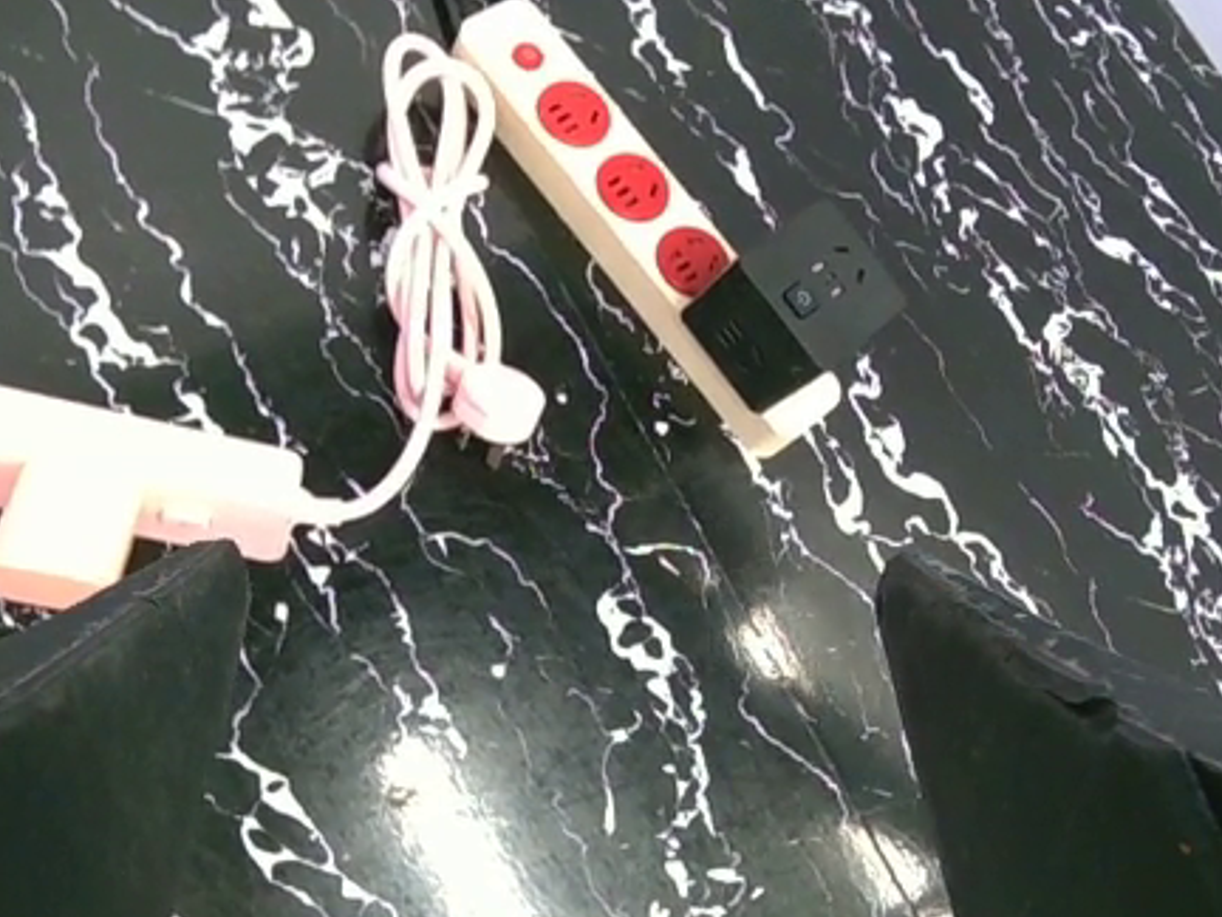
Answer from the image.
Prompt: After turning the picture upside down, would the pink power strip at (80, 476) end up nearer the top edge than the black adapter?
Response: yes

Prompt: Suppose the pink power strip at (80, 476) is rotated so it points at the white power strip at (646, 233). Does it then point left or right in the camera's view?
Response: right

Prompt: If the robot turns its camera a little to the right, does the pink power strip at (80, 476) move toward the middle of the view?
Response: no

